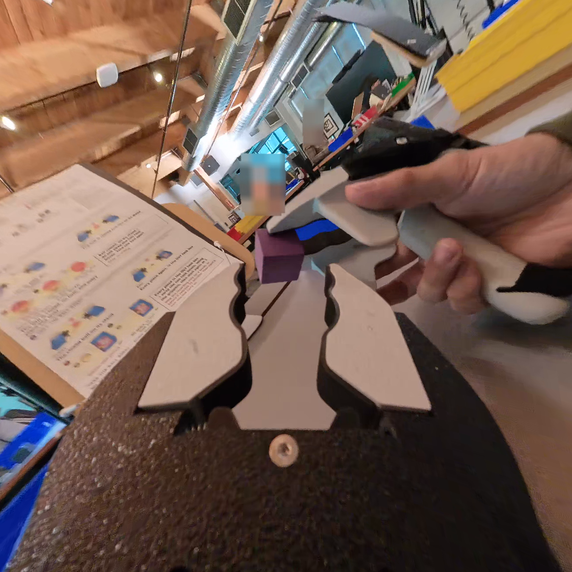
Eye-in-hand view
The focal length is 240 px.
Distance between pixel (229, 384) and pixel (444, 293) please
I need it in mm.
139
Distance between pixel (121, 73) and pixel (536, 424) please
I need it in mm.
5182
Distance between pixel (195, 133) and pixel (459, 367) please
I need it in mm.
6043
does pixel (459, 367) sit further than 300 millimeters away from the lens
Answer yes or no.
No.
